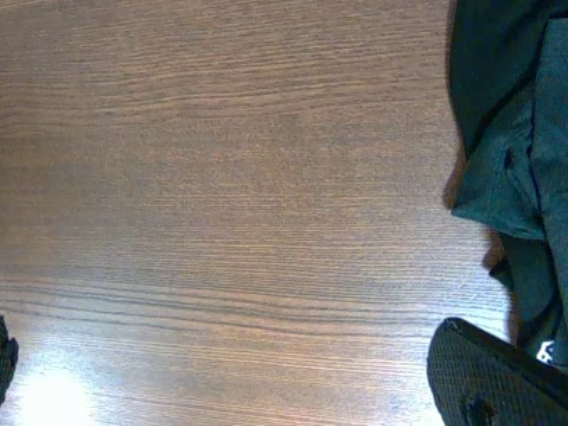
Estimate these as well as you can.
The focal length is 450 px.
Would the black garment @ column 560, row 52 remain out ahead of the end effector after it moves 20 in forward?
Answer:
no
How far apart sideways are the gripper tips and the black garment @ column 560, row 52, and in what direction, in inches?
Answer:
right by 8.0 in
